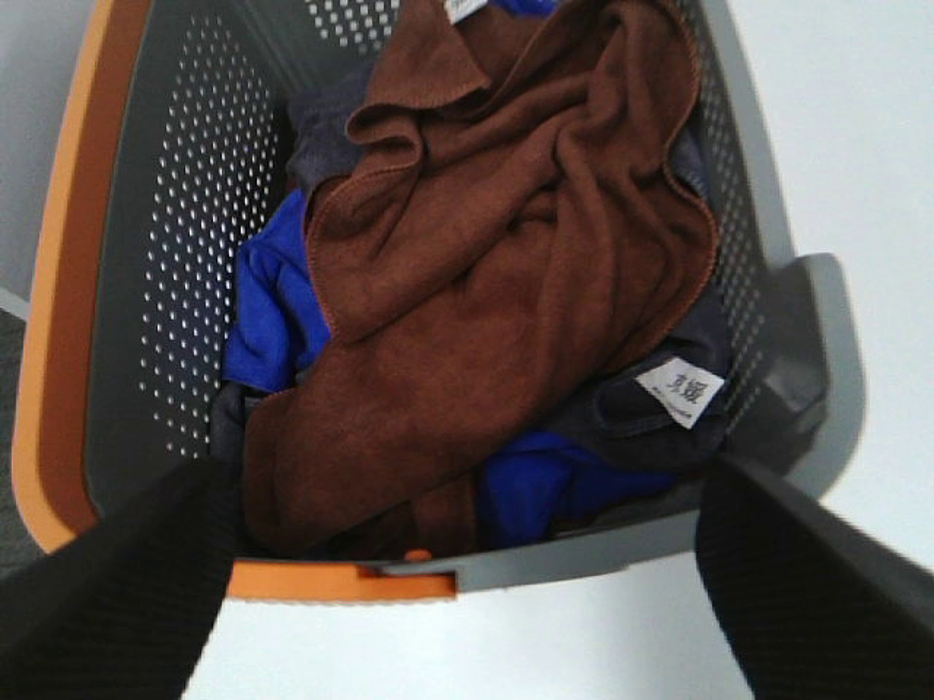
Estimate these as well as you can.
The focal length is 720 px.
How much space is there between your fingertips and the dark brown towel at 496,277 in centimetres? Reply in plain English.
Answer:
It measures 20.6cm.
how much distance between gripper fingers and the grey basket at 175,248
(Unit: centimetres) Reply in plain English.
Answer:
Around 26.2cm to the grey basket at 175,248.
teleop check: sideways distance from claw to the label at 680,391 in centimetres? Reply in plain English.
Answer:
Estimate: 9.9cm right.
L/R offset to the bright blue cloth at 270,328 from the tips in centimetres? Reply in plain English.
Answer:
Should be 9.6cm left.
Would the label at 680,391 remain out ahead of the end effector after it moves 10cm forward? Return a boolean.
Answer:
true
